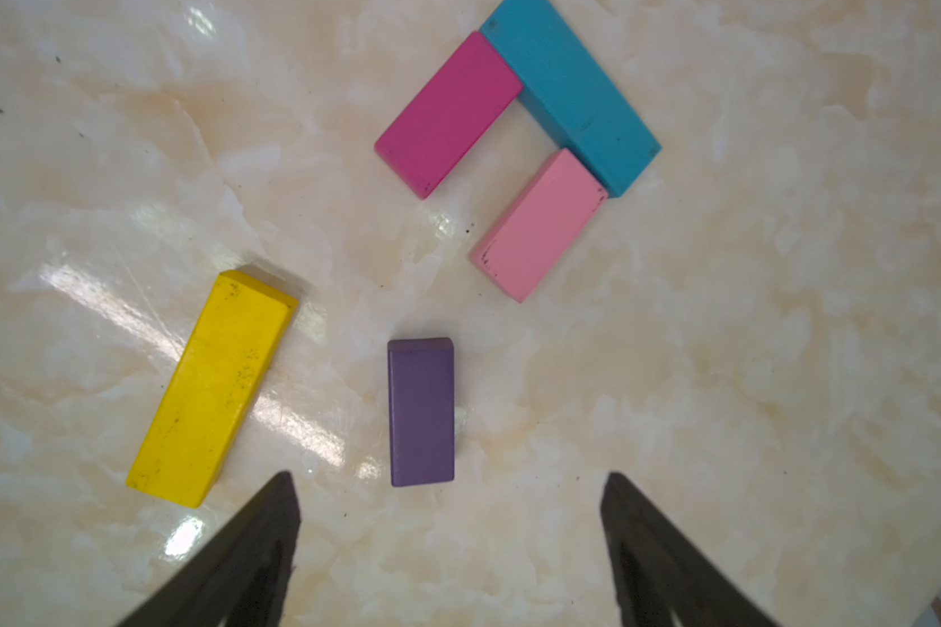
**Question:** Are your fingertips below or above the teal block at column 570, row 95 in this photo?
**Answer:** below

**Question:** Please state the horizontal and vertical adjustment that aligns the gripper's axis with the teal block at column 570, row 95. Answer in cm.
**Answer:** right 4.8 cm, then up 8.4 cm

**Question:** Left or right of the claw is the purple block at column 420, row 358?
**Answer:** left

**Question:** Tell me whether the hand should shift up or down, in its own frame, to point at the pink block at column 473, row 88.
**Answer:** up

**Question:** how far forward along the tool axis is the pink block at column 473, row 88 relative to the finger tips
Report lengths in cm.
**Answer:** 11.1 cm

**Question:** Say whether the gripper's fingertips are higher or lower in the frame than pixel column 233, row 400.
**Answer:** lower

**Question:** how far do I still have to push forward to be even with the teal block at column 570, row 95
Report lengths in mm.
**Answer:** 118 mm

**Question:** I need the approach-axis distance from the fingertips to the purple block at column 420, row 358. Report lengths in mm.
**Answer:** 73 mm

